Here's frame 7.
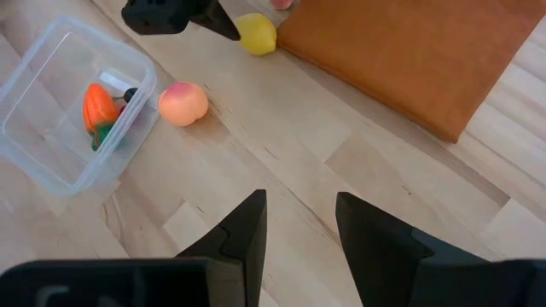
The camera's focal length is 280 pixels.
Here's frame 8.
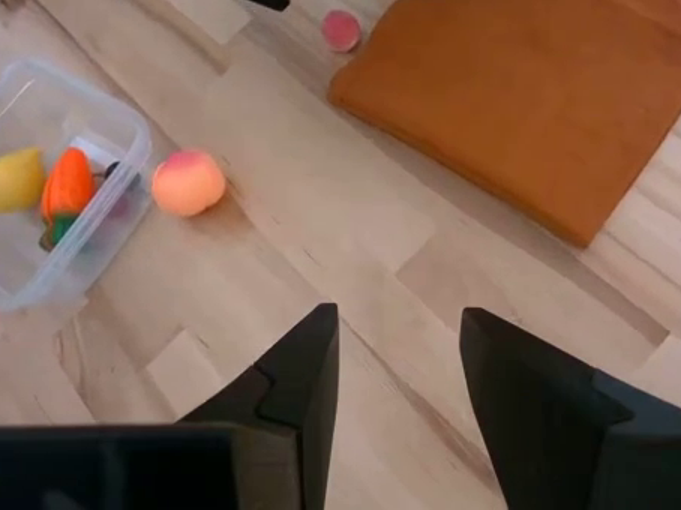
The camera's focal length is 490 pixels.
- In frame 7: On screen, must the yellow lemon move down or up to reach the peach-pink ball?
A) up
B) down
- B)
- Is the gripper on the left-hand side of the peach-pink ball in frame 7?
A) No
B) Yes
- A)
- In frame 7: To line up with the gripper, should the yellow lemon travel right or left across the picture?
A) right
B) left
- A)
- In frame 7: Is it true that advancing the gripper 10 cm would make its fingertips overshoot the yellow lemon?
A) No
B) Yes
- A)
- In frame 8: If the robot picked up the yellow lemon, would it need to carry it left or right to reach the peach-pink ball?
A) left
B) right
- B)
